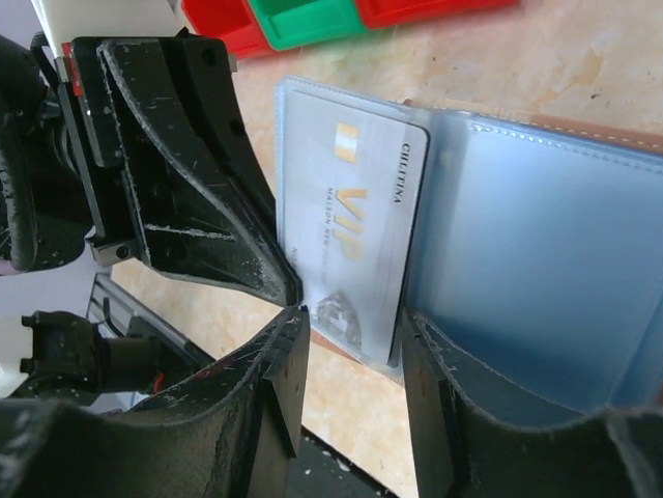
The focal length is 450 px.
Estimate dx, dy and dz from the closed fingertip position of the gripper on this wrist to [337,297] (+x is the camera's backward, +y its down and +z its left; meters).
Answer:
(-0.015, -0.004, 0.005)

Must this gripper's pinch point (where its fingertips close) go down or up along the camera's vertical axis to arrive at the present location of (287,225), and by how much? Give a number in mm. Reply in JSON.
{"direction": "up", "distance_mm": 30}

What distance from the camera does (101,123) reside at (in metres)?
0.189

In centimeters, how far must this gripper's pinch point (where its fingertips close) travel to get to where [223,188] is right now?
7.7

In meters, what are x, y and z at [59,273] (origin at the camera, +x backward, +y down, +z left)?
(-0.761, 0.040, 0.444)

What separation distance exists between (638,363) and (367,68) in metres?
0.327

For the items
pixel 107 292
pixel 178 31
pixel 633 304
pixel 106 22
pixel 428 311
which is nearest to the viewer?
pixel 633 304

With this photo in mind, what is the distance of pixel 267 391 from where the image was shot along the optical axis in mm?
85

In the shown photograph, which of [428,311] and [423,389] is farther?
[428,311]

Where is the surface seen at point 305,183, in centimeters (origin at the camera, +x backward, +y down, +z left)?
(-15.6, -2.3, 0.9)

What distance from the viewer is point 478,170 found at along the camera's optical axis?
0.376ft

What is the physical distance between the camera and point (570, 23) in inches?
9.72

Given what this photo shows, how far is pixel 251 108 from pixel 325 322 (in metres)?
0.381

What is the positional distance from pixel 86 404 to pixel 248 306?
0.210m

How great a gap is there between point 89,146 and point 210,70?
0.061 m

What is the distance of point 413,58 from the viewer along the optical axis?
0.332 meters

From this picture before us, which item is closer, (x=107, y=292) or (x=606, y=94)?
(x=606, y=94)

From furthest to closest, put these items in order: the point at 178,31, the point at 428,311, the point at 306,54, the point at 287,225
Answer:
1. the point at 306,54
2. the point at 178,31
3. the point at 287,225
4. the point at 428,311

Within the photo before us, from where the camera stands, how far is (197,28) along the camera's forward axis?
488 mm

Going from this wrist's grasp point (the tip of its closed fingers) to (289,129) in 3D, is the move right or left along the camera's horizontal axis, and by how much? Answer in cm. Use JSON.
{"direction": "left", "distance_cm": 2.1}

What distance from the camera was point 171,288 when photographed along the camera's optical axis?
576mm

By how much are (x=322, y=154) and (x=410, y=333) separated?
64 mm

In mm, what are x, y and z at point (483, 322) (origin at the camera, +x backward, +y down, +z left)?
(-122, 20, -42)

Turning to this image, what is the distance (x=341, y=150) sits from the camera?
14.1 centimetres

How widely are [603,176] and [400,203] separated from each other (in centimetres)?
5.5

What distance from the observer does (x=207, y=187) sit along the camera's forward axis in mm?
182

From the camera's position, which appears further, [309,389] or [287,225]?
[309,389]
